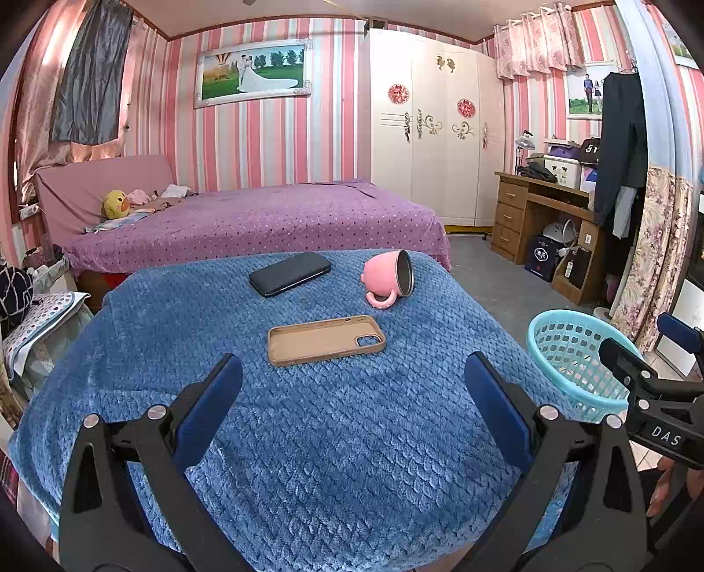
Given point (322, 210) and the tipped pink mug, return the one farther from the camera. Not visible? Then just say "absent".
Point (322, 210)
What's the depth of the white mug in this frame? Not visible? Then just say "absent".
absent
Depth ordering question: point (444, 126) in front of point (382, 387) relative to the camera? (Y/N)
N
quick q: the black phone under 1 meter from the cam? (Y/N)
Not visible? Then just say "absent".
Y
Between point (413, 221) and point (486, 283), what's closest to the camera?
Point (413, 221)
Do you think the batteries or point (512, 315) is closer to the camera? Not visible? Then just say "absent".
absent
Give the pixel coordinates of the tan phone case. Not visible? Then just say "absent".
(326, 340)
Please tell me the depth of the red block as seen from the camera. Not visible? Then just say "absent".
absent
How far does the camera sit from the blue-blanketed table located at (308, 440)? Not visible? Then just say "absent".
0.212 meters
